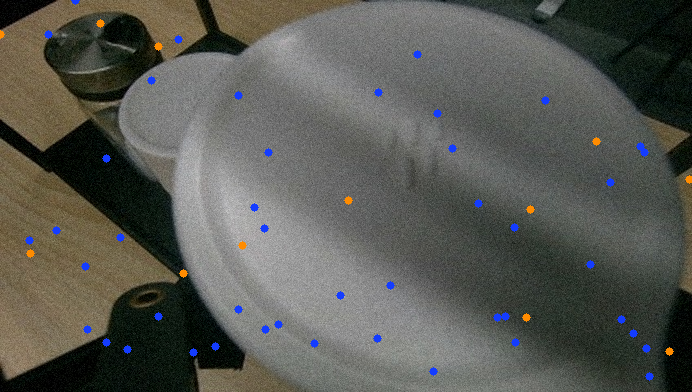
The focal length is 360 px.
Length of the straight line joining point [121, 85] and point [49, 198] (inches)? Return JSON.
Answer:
{"value_in": 6.3}
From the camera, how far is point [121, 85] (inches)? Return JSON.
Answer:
{"value_in": 7.7}
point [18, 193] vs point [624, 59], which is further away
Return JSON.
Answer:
{"value": "point [624, 59]"}
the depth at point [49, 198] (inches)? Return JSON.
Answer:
{"value_in": 11.3}
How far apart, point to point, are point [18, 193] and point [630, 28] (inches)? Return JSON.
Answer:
{"value_in": 74.5}
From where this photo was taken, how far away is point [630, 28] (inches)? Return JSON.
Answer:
{"value_in": 54.5}
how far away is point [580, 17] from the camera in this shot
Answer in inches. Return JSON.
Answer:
{"value_in": 56.0}
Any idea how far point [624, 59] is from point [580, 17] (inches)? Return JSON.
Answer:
{"value_in": 11.0}
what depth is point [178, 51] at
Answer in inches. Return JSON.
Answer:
{"value_in": 14.8}
